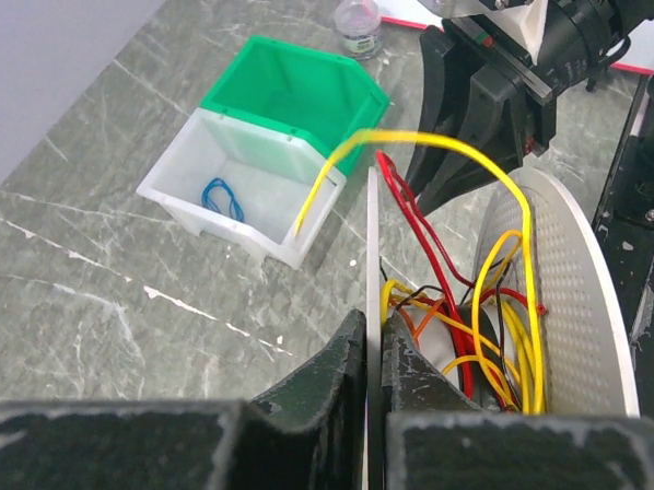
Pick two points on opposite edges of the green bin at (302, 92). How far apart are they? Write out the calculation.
Real size ≈ 18.2 cm
Edges: (231, 65), (376, 123)
Size in the image = √((376 − 231)² + (123 − 65)²) = 156 px
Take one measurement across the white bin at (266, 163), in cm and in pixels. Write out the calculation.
Real size ≈ 18.8 cm
Edges: (170, 144), (320, 227)
Size in the image = √((320 − 170)² + (227 − 144)²) = 171 px
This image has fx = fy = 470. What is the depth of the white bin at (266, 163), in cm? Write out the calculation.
Distance from the camera = focal length × real size ÷ size in the image = 470 × 18.8 ÷ 171 = 51.7 cm
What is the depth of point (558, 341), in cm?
15.6
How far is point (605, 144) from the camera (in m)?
0.557
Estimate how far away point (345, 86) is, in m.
0.573
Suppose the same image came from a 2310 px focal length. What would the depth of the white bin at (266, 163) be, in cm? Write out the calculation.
Distance from the camera = focal length × real size ÷ size in the image = 2310 × 18.8 ÷ 171 = 254.0 cm
